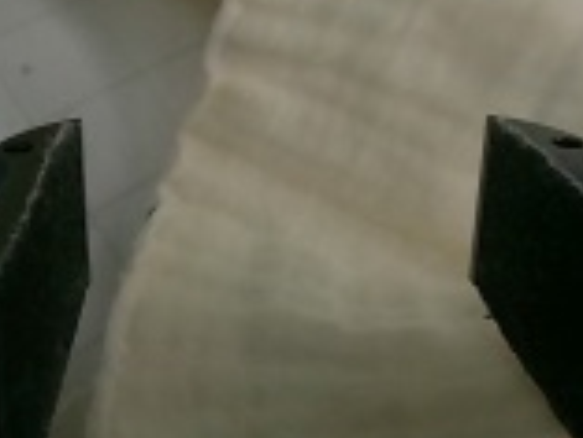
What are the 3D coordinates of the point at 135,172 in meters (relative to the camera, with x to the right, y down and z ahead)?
(-0.028, -0.008, 0.144)

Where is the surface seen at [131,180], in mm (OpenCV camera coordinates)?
(-29, -7, 142)

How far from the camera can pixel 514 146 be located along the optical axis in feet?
0.316

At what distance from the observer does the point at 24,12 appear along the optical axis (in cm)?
14.8

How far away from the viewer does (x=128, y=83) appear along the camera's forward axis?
0.151 meters

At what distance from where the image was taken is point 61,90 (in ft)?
0.479

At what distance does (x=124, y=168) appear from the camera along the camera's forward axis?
14.4 centimetres

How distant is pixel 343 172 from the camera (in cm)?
14.4

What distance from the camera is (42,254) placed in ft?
0.267

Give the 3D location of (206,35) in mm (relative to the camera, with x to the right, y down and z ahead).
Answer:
(-17, -37, 161)

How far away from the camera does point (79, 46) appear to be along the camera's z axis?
15.0 centimetres

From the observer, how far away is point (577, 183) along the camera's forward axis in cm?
8.5
